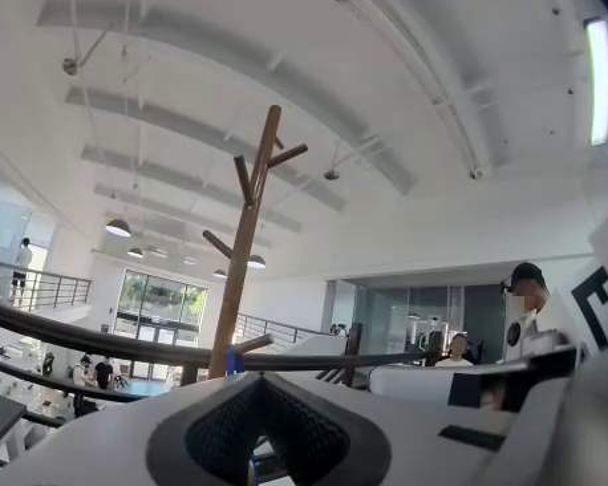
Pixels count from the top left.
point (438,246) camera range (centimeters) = 341.1
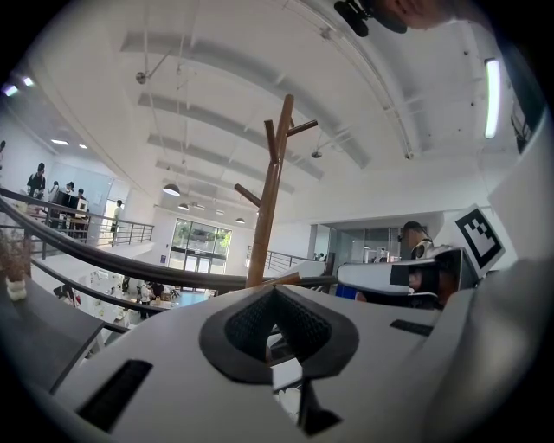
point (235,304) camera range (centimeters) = 7.3
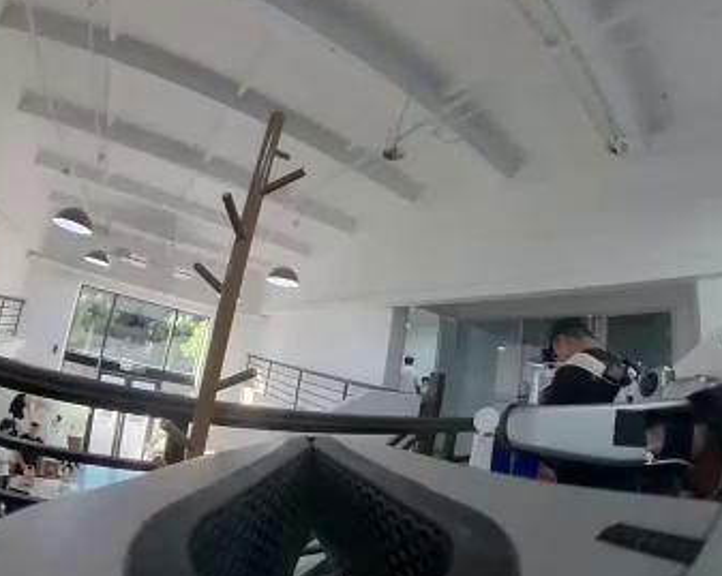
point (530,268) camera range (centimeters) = 378.8
